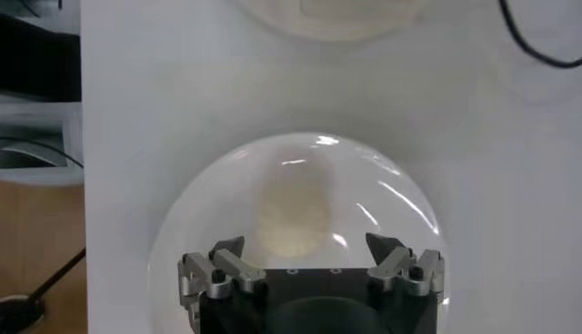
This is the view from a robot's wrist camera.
**How long would a straight line from the baozi located at (293,218) to the plate located at (393,208) be, in centimetres? No need to be exact.**
about 11 cm

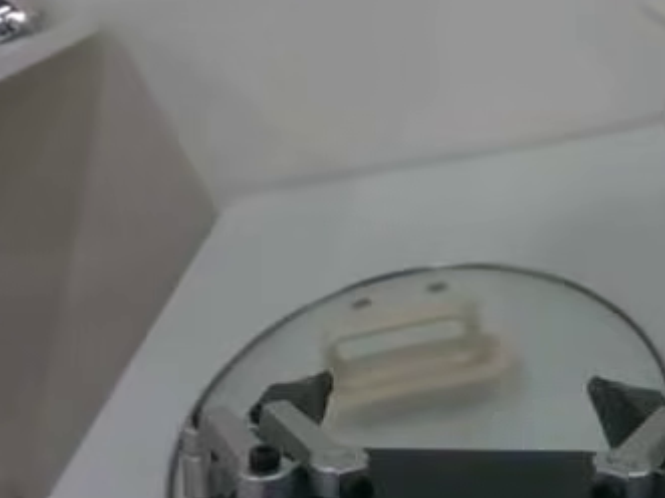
**How long would a straight line from the surface at (455,298) to the cover located at (575,356) be, in centimetres? No need to be exact.**
about 9 cm

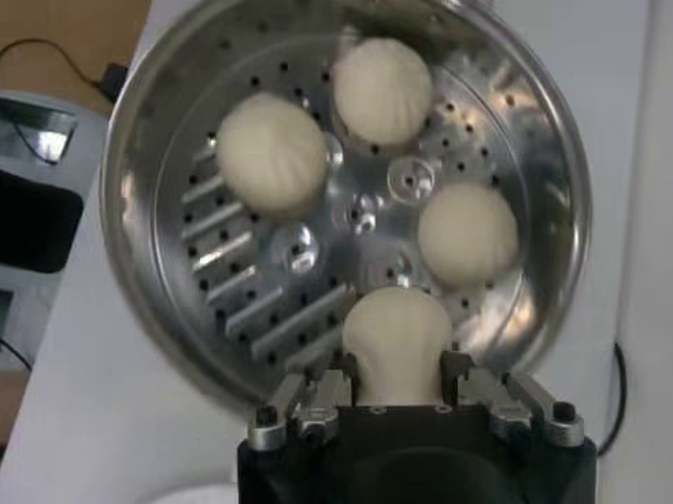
**How long would a straight line from the surface at (267,110) to the steamer located at (156,102) be, in centimetres? No need to be exact.**
about 7 cm

